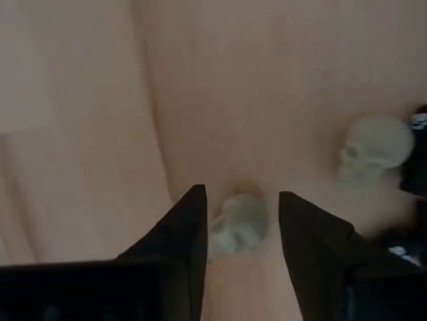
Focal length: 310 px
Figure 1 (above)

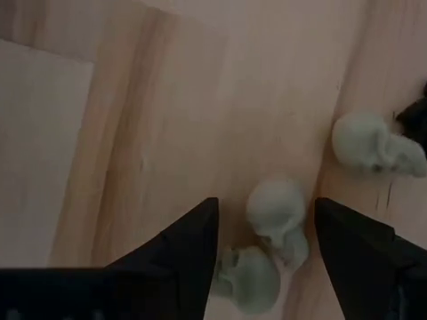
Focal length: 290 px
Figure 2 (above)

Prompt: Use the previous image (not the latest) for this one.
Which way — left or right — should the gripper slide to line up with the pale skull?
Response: right

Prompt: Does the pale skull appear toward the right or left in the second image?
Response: right

